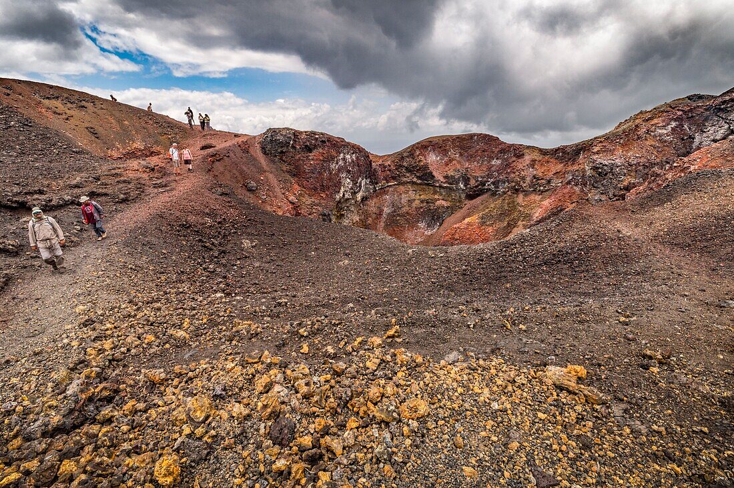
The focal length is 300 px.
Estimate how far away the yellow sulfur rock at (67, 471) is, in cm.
389.3
